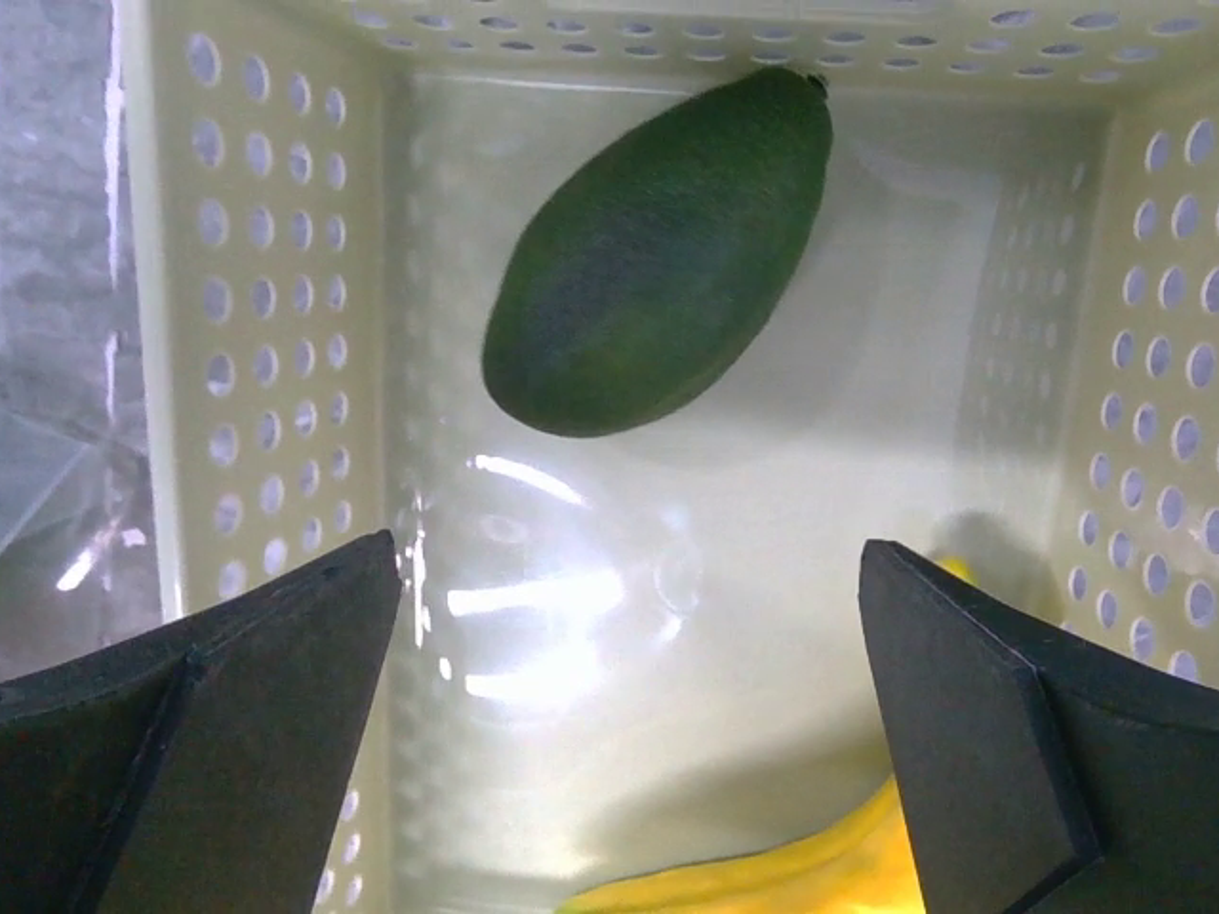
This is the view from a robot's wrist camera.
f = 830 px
Relative to the pale green basket at [1029, 389], is steering to the left a move away from or toward it?
(A) toward
(B) away from
=> (B)
Counting pixel columns from the left edge, does the pale green basket at [1029, 389] come before the middle column?
(A) no
(B) yes
=> (A)
